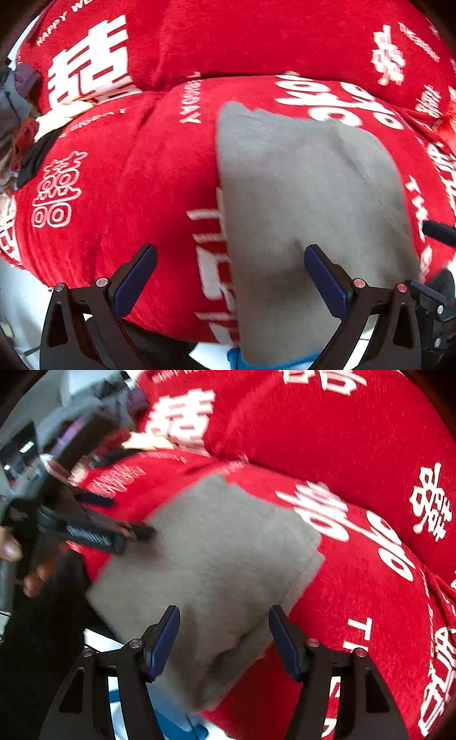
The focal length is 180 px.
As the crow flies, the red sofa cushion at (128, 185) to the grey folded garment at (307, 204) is 23.1 centimeters.
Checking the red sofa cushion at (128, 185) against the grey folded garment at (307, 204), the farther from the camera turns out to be the red sofa cushion.
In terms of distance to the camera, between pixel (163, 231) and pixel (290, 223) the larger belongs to pixel (163, 231).
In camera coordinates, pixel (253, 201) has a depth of 14.3 centimeters.
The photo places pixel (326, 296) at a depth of 7.3 centimeters.
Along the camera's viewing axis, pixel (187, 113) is 28.7 centimeters out.
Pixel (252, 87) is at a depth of 33.0 centimeters.
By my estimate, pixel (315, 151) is 16.7 centimeters from the camera.
